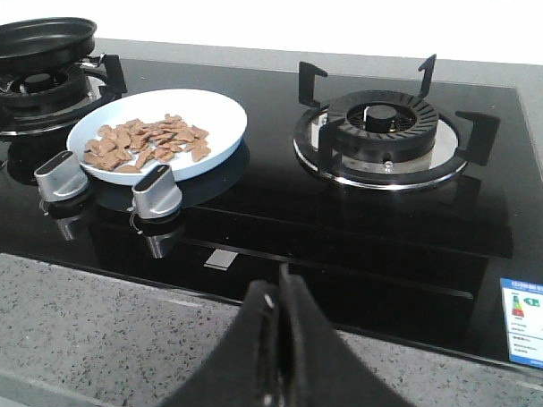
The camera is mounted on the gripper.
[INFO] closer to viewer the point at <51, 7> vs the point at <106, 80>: The point at <106, 80>.
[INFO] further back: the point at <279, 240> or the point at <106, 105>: The point at <106, 105>.
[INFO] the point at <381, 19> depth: 25.9 in.
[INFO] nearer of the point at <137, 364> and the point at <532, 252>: The point at <137, 364>.
